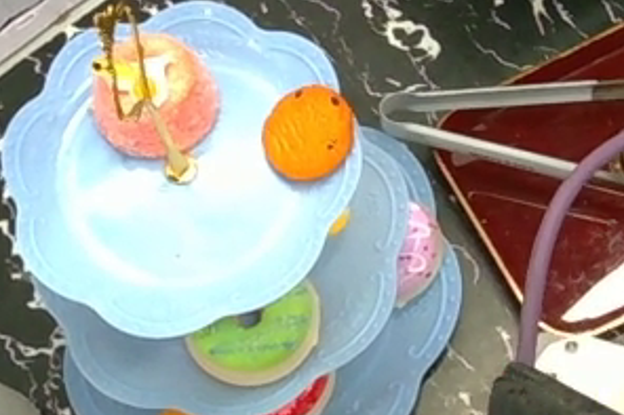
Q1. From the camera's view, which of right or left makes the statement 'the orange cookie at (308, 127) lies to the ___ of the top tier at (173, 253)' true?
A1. Right

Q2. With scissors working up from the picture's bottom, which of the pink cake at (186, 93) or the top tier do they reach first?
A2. The top tier

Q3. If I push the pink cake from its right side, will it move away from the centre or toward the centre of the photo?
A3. Away from the centre

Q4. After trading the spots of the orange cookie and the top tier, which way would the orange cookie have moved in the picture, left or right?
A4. Left

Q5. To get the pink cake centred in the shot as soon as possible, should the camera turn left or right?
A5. Left

